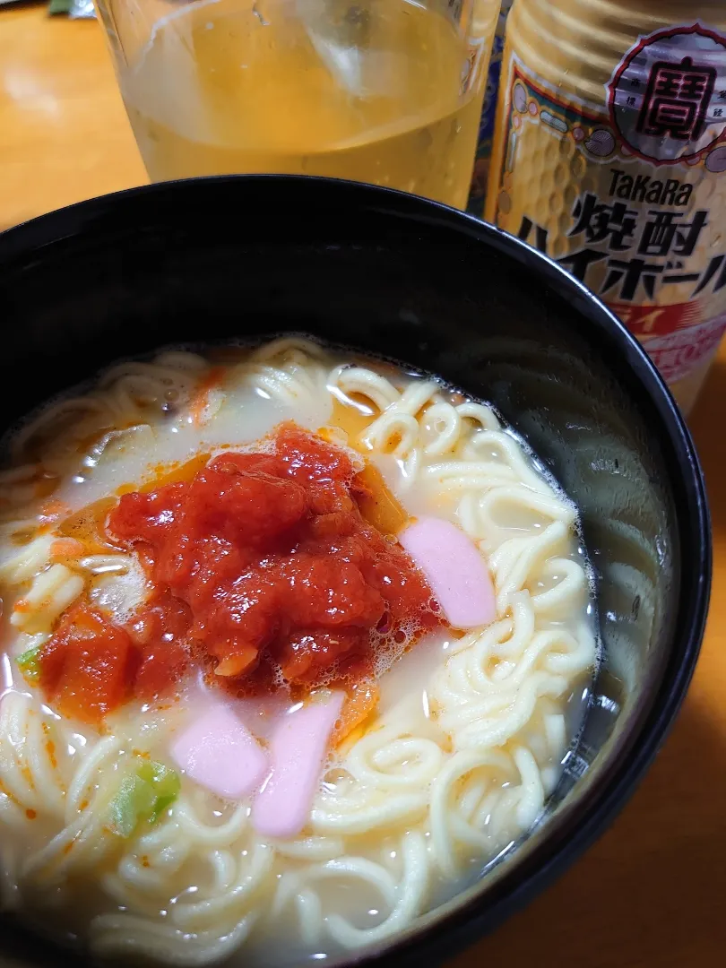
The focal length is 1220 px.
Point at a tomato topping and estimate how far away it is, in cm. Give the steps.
Location: (246, 583)
Edges: (39, 658), (397, 519)
Size in the image = √((397 - 39)² + (658 - 519)²) = 384 px
Actual size ≈ 7.2 cm
Depth = focal length · actual size / size in the image = 1220 · 7.2 / 384 = 22.9 cm
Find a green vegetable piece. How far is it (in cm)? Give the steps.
Location: (143, 797)
Edges: (112, 829), (168, 767)
Size in the image = √((168 - 112)² + (829 - 767)²) = 84 px
Actual size ≈ 1.5 cm
Depth = focal length · actual size / size in the image = 1220 · 1.5 / 84 = 21.8 cm
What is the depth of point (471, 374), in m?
0.270
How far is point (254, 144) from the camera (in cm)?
26.8
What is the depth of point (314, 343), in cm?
28.4
